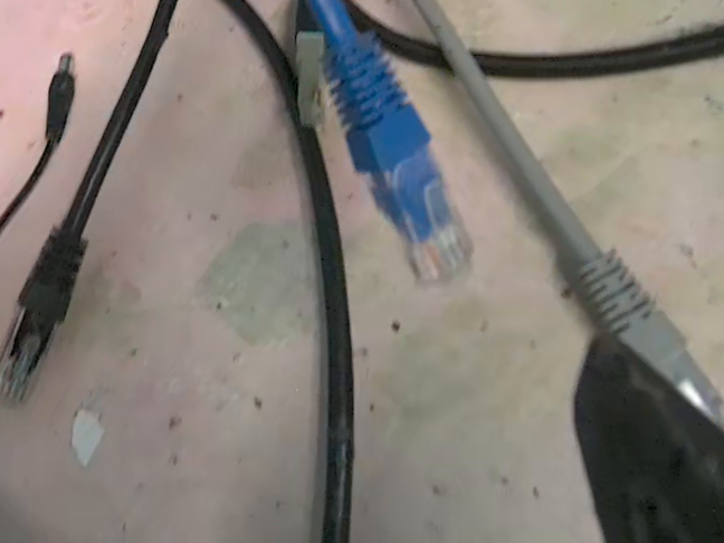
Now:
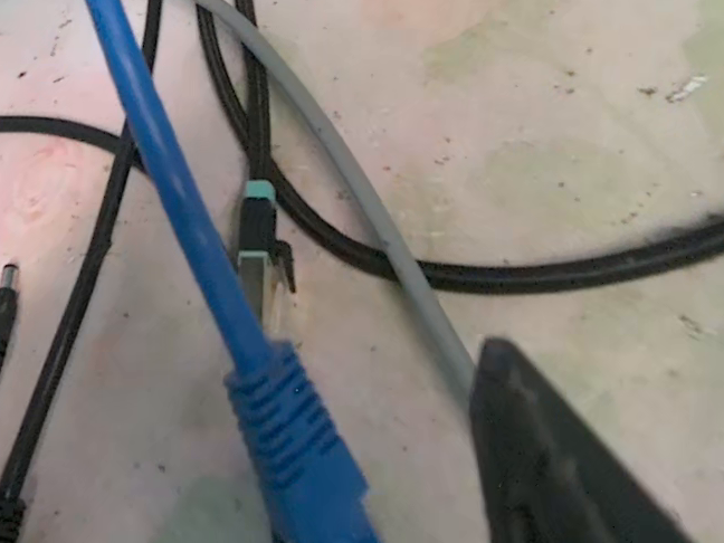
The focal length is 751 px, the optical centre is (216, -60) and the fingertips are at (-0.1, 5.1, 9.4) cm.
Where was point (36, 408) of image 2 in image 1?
[94, 170]
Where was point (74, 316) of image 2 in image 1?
[131, 95]
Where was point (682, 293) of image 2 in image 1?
[707, 79]
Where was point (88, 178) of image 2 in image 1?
out of view
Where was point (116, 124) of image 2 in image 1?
out of view
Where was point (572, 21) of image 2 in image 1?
out of view
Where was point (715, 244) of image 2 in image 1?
out of view
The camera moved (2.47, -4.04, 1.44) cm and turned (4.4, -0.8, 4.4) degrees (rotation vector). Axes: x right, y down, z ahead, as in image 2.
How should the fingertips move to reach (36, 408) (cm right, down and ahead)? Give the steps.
Match in image 1: (94, 170)
Lens distortion: small, but non-square pixels can throw off triangulation
Depth ≈ 22.4 cm
Right of the camera ≈ -5.3 cm
Down from the camera ≈ 12.9 cm
From the fingertips = (right, down, depth) - fingertips = (-5.3, 12.9, 22.4) - (-0.1, 5.1, 9.4) = (-5.2, 7.8, 13.0) cm
If I closed now, would that point be between the fingertips? no
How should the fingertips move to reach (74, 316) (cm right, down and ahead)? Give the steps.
Match in image 1: (131, 95)
Lens distortion: small, but non-square pixels can throw off triangulation
Depth ≈ 23.8 cm
Right of the camera ≈ -4.5 cm
Down from the camera ≈ 11.1 cm
From the fingertips = (right, down, depth) - fingertips = (-4.5, 11.1, 23.8) - (-0.1, 5.1, 9.4) = (-4.4, 6.0, 14.4) cm
If I closed now, would that point be between the fingertips? no
